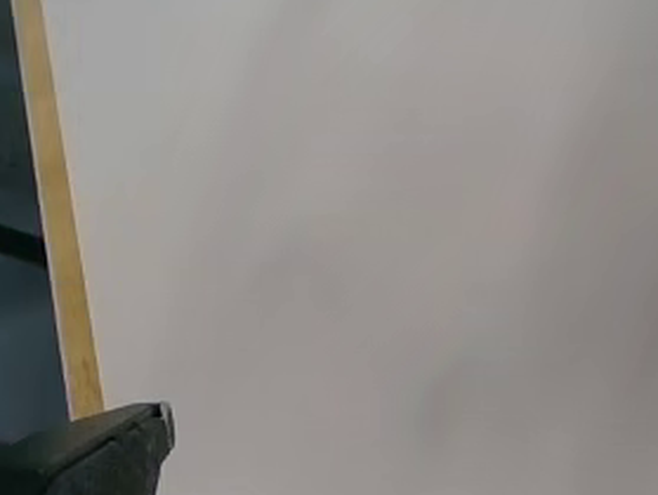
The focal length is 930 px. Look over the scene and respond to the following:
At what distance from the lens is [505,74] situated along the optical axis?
6.15 inches

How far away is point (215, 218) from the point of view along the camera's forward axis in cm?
16.4

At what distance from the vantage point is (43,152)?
0.18 metres

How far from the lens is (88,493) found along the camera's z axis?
8.0cm

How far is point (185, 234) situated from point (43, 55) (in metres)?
0.05

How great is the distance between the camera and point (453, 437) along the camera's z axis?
12.9 centimetres

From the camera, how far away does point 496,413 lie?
0.422 feet

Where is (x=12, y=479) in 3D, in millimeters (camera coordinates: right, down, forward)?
(-25, 18, 75)

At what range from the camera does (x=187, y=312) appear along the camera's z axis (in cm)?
15.7

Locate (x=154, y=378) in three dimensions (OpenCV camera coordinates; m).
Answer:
(-0.028, 0.021, 0.153)

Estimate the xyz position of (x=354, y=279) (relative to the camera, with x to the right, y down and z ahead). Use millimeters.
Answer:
(4, 5, 150)

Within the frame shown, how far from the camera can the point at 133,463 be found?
9.2cm

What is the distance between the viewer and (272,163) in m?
0.17
